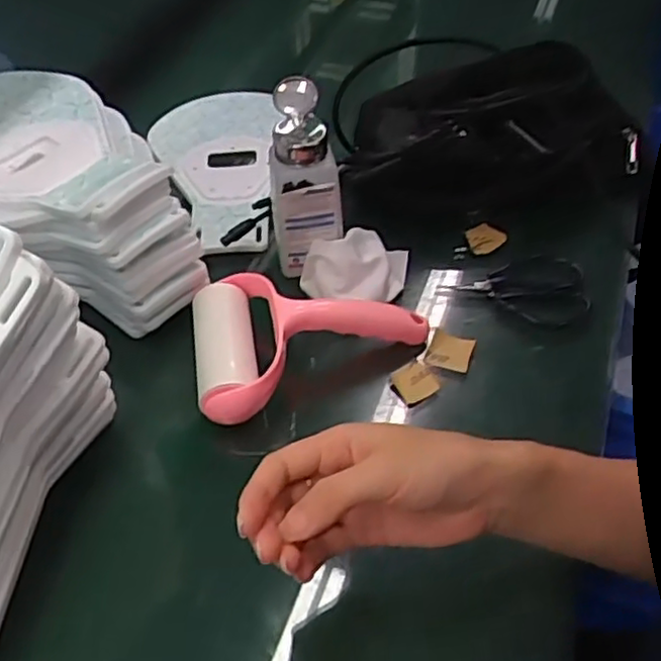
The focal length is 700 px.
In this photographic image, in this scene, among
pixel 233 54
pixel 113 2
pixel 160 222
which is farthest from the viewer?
pixel 233 54

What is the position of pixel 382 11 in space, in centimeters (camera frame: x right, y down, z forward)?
(11.2, -68.9, 151.2)

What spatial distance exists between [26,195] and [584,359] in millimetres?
436

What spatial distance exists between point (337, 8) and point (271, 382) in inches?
49.70

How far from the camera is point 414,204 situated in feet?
1.986

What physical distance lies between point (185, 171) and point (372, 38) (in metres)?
1.031

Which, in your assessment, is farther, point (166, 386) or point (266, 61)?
point (266, 61)

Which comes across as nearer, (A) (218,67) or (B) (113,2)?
(B) (113,2)

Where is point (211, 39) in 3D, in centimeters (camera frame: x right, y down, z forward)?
(-25.1, -61.4, 147.8)

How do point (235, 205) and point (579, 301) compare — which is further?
point (235, 205)

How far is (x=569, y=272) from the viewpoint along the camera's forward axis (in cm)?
56.9

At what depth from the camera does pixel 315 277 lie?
1.848ft

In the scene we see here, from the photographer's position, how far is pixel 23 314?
0.345m

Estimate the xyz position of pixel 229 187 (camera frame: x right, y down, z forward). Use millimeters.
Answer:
(-98, -139, 679)

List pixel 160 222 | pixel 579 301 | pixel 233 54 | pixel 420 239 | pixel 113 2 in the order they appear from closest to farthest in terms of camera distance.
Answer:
1. pixel 160 222
2. pixel 579 301
3. pixel 420 239
4. pixel 113 2
5. pixel 233 54

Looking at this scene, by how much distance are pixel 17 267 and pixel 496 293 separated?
368 millimetres

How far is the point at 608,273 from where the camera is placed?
1.890ft

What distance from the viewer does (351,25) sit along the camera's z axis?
4.983 ft

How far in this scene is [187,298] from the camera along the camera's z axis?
567 mm

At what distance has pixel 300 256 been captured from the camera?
577 millimetres

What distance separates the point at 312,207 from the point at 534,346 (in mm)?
202

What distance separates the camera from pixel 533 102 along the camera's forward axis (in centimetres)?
61.5

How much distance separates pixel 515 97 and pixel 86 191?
1.218ft
